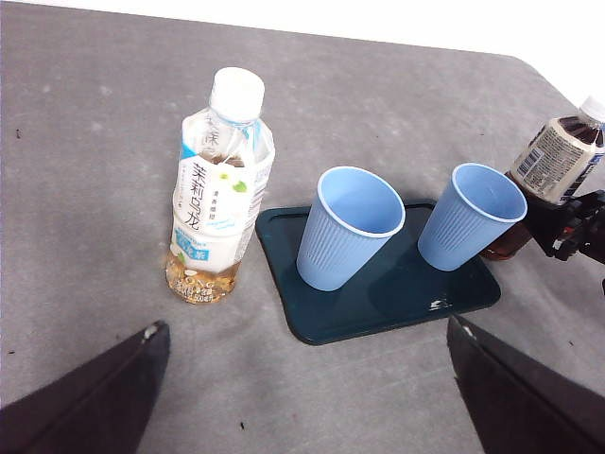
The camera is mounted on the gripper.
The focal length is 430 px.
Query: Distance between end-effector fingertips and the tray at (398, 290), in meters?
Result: 0.352
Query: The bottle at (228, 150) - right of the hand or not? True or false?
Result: False.
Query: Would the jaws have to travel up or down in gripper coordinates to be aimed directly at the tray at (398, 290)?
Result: down
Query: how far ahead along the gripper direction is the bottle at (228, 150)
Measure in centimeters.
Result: 16.1
